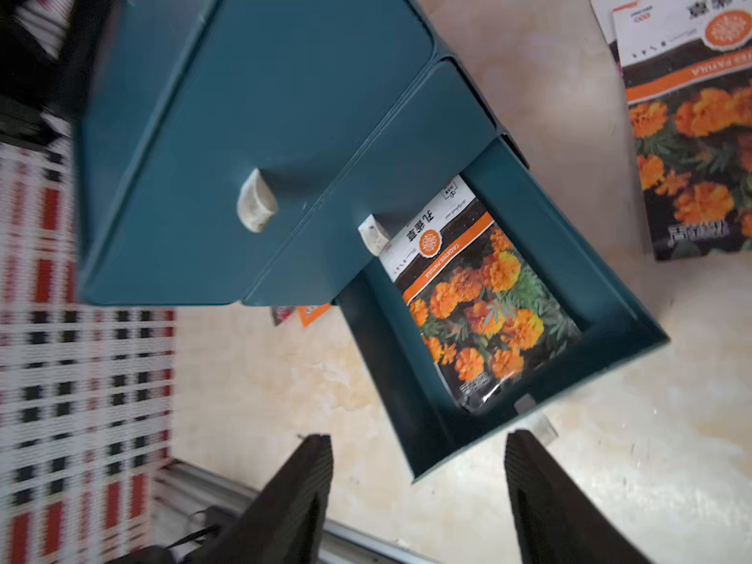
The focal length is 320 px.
How far is the teal drawer at (437, 429) displaced sideways from the gripper fingers?
(A) 0.021 meters left
(B) 0.021 meters right
=> (B)
Is the teal drawer at (437, 429) still farther away than 0.07 meters along the line the tool tip is pointing?
(A) No
(B) Yes
=> (B)
